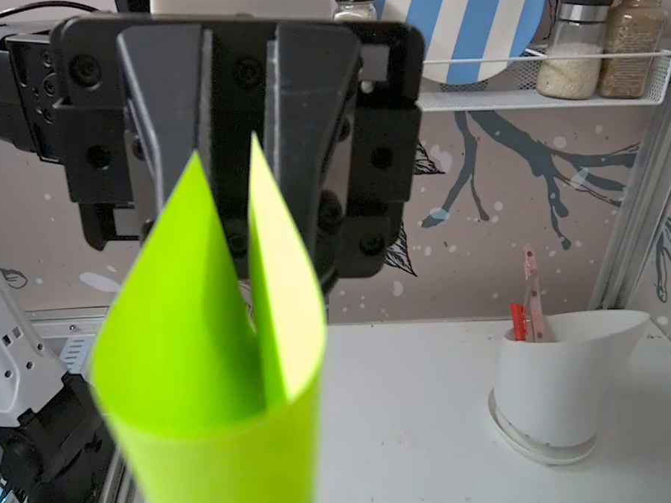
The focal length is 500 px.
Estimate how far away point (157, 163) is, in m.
0.10
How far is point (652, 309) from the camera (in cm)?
75.6
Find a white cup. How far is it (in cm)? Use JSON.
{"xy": [556, 379], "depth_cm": 49.8}
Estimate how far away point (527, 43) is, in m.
0.58
